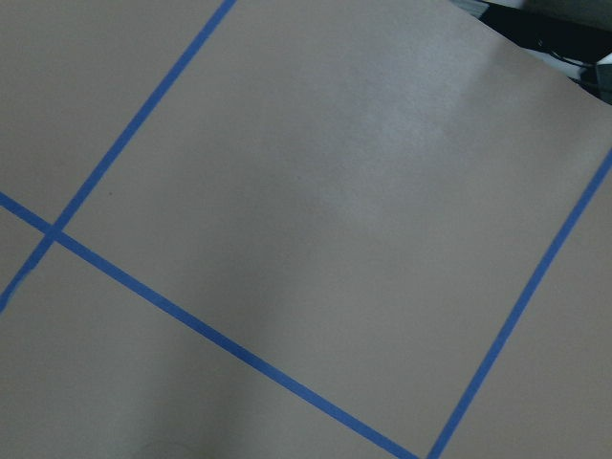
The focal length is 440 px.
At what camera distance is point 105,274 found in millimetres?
396

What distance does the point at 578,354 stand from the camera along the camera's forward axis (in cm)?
41.7

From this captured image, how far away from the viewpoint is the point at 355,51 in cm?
43.2

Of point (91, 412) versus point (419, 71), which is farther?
point (419, 71)

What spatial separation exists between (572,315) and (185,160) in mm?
394

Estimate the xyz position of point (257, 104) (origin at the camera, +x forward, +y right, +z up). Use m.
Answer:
(0.420, -0.046, 0.117)

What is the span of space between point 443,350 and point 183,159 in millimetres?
300

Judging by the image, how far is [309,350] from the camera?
0.402 meters

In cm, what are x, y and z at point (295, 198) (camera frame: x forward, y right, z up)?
(41.4, -1.0, 2.8)

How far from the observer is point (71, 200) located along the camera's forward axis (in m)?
0.400

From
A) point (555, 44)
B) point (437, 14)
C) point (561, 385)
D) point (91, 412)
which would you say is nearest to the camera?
point (91, 412)

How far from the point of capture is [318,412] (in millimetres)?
397

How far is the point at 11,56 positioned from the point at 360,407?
0.458m

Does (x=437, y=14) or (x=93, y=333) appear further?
(x=437, y=14)

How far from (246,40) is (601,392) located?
1.563 feet

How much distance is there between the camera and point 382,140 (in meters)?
0.425

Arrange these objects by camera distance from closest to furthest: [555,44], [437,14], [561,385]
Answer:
[561,385] → [437,14] → [555,44]

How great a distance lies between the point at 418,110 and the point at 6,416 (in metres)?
0.465

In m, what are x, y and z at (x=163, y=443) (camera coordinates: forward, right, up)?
(0.386, -0.125, -0.189)

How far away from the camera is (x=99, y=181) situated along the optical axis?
0.404m

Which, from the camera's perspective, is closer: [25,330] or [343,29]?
[25,330]

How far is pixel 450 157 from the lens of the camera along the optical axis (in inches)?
16.84

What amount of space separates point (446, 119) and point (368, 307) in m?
0.198
